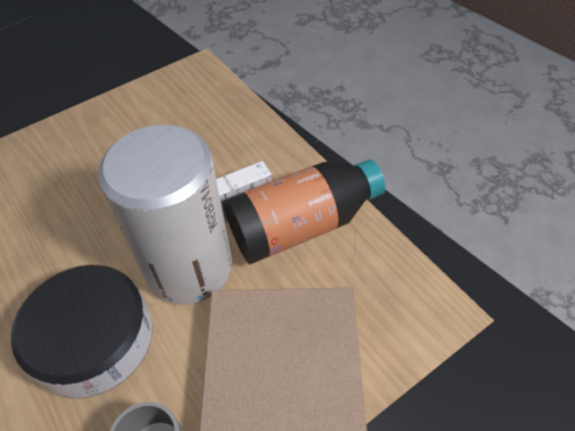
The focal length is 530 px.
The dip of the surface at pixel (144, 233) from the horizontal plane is 90°.
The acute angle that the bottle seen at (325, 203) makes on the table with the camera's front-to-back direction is 66°.
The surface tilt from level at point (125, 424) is 89°.
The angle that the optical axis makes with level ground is 54°.
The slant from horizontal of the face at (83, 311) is 0°.
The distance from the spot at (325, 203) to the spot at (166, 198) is 13.1cm.
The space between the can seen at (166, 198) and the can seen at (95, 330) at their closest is 0.9cm.
